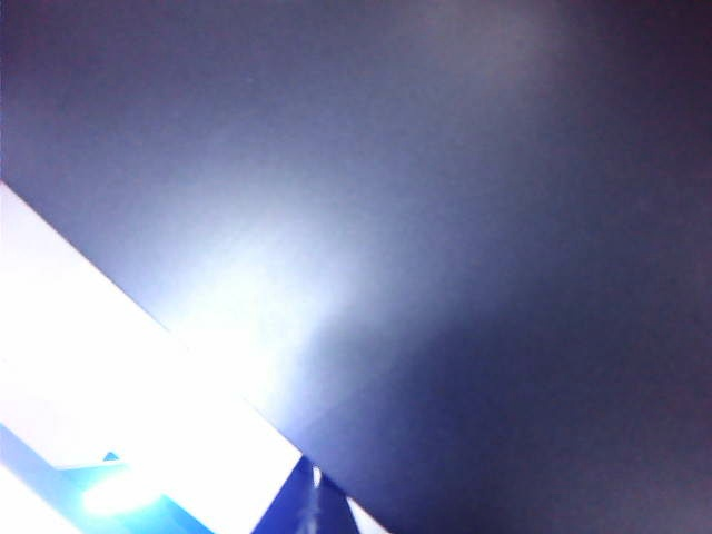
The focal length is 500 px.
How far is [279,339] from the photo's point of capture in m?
0.092

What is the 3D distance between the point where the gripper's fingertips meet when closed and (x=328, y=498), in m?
0.010

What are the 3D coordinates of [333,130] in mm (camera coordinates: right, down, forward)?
(-5, -24, 90)

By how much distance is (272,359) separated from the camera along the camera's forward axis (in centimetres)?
9.2

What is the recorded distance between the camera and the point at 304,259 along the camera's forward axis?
3.58 inches

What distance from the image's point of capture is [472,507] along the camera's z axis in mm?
86

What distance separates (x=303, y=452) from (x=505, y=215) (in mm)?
55

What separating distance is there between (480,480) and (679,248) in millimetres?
50

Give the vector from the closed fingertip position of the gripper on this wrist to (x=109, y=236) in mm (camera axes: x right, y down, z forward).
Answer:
(-40, -43, 2)

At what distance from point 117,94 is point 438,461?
0.296 feet

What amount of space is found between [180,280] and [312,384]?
0.031 meters

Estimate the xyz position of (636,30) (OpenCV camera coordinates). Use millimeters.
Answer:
(46, -39, 85)

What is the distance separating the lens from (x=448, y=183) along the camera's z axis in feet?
0.285

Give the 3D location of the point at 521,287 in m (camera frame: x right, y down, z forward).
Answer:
(0.027, 0.004, 0.085)

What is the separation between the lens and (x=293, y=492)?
0.085 meters

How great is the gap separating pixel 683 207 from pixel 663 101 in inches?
0.70

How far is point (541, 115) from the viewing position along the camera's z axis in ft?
0.281

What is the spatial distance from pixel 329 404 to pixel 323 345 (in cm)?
1.0

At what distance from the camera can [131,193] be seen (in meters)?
0.097

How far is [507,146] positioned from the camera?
0.086 m

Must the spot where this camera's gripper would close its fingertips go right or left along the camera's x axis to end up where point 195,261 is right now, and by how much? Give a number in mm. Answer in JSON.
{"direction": "left", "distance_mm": 22}
